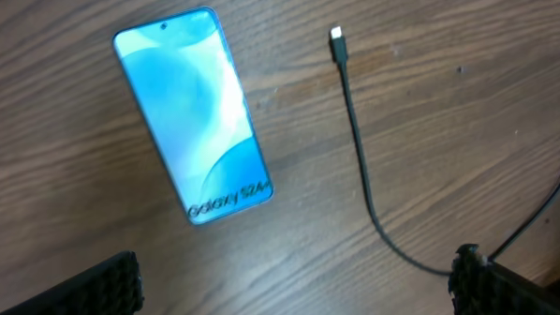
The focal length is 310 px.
From the viewpoint, pixel (503, 157) is farther than pixel (7, 136) by approximately 10.7 cm.
